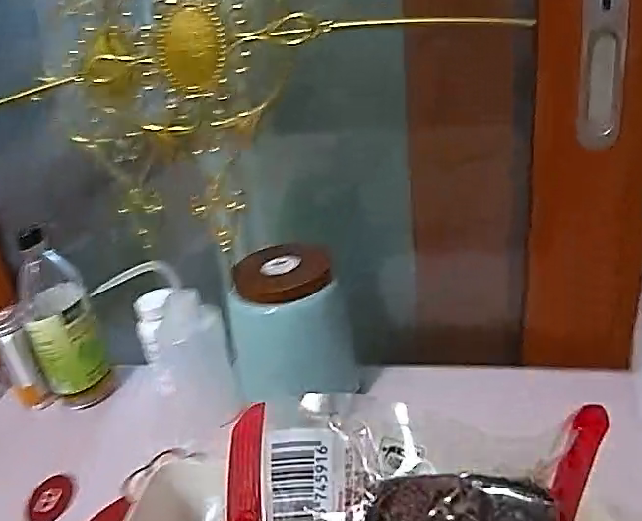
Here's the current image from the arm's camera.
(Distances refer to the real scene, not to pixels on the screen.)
How far is the spot at pixel (259, 371) to the spot at pixel (582, 265)? No need to be exact. Tell me briefly.
Answer: approx 31 cm
Give the depth of the spot at pixel (582, 265) relative to the camera. No need to be exact. Tell me briefly.
Answer: 52 cm, roughly.
How far is the spot at pixel (121, 409) from where the picture was taken? No need to be exact. Tell me briefly.
Answer: Depth: 60 cm.
